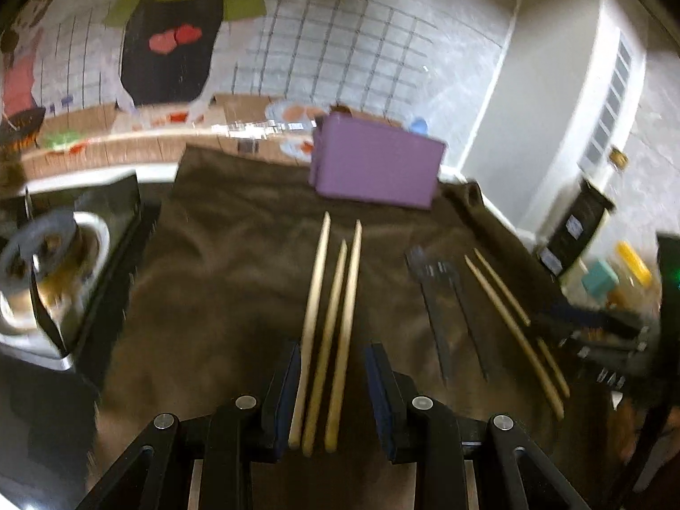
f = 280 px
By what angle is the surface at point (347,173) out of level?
approx. 79 degrees

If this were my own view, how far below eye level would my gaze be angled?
approx. 39 degrees

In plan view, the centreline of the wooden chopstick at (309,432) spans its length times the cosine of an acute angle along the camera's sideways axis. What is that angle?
approx. 84 degrees

